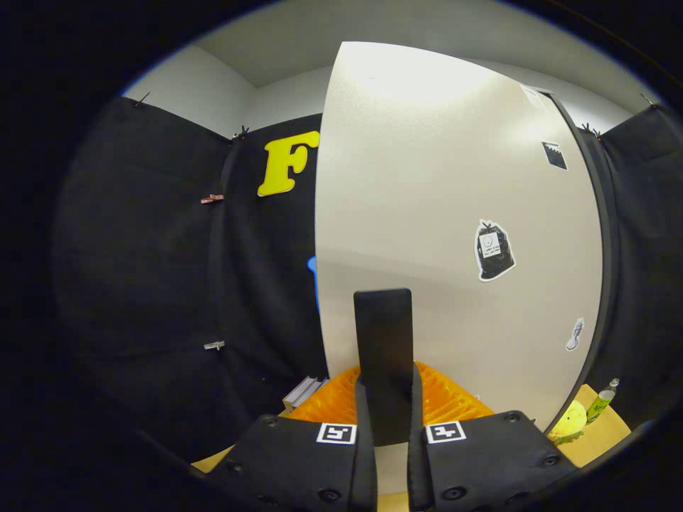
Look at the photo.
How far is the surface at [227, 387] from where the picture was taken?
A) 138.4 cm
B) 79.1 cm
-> B
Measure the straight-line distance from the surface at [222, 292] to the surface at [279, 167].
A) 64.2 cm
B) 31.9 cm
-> A
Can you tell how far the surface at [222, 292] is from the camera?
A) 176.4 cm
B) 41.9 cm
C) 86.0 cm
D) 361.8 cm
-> C
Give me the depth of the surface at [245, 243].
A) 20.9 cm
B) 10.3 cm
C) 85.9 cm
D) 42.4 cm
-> C
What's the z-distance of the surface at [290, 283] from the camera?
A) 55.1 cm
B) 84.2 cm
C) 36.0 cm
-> B
